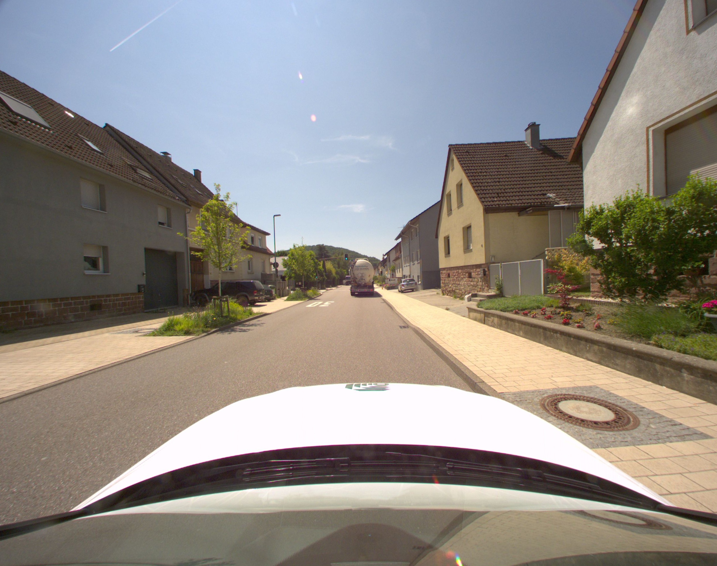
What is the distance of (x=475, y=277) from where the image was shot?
1446 cm

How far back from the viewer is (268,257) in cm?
3385

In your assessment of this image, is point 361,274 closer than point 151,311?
No

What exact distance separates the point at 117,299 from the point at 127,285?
811mm

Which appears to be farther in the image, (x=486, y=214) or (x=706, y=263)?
(x=486, y=214)

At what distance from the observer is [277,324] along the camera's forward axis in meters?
10.4

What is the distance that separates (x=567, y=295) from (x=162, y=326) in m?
13.7

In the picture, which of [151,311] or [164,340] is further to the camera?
[151,311]

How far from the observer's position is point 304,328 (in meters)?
9.31

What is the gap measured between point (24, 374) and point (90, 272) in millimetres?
9821

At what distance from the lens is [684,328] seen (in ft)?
12.3

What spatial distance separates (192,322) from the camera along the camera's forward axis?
9189mm

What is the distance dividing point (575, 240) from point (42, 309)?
17.0 meters

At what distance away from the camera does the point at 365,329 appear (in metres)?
8.72

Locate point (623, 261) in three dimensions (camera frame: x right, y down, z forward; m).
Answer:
(4.90, -0.38, 5.05)

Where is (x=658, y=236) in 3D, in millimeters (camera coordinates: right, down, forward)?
(4531, -673, 4124)

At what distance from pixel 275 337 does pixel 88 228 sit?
10.9 m

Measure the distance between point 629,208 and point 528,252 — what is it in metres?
8.83

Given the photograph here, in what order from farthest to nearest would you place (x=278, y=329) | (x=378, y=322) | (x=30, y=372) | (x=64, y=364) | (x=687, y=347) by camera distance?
(x=378, y=322) → (x=278, y=329) → (x=64, y=364) → (x=30, y=372) → (x=687, y=347)

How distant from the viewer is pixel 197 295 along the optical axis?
18.2 meters

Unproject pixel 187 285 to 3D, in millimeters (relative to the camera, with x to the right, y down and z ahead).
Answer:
(-11839, 235, 18008)

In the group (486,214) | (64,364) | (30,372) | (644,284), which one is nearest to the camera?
(644,284)

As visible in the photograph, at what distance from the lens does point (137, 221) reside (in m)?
14.2
